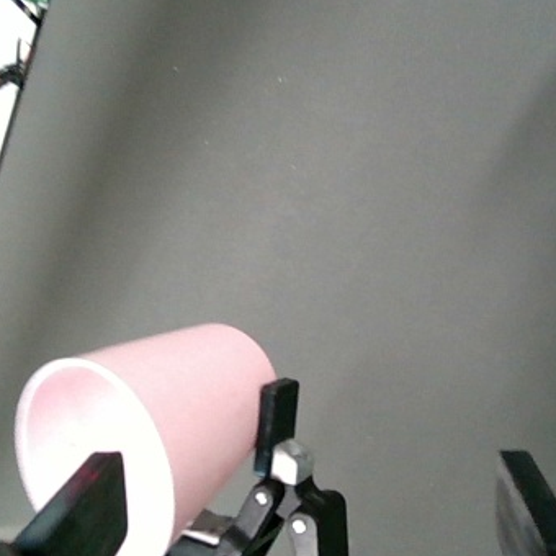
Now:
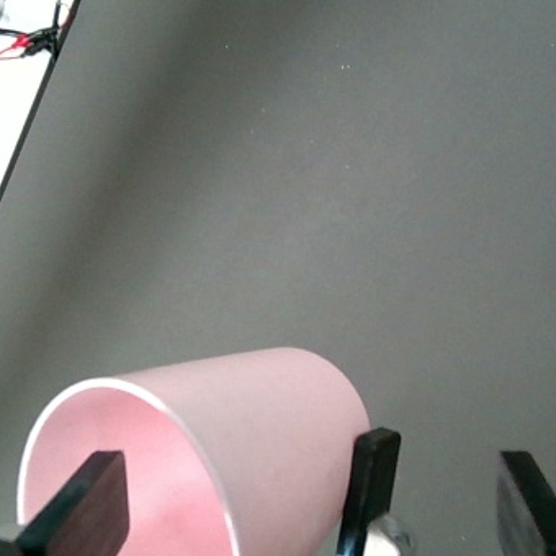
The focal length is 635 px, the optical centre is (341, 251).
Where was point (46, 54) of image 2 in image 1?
[13, 87]
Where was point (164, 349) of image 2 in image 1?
hidden
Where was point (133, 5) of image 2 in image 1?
[87, 37]
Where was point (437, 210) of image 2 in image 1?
[376, 198]
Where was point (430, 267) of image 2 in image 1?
[376, 248]
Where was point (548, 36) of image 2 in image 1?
[454, 39]
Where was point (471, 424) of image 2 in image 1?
[426, 383]
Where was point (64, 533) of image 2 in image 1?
on the gripper
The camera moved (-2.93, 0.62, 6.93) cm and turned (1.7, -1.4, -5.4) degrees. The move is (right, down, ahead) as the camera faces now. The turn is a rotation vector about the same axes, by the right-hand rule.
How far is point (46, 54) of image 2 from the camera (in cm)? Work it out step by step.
Same point in image 1: (13, 87)
Lens distortion: small
Corrected for the turn = (13, 87) rotated by (-1.7, 1.4, 5.4) degrees = (50, 80)
Disparity in y = 80 - 54 = 26 px
Pixels from centre = 80 - 251 = -171 px
Depth = (focal length * move down - pixels from centre * move ahead) / disparity = (635 * 0.62 - (-171) * 6.93) / 26 = (393.7 - (-1185.03)) / 26 = 1578.73 / 26 = 60.7 cm
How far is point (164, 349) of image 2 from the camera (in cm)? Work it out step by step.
Same point in image 1: hidden, so can't triangulate
Depth: about 66.6 cm
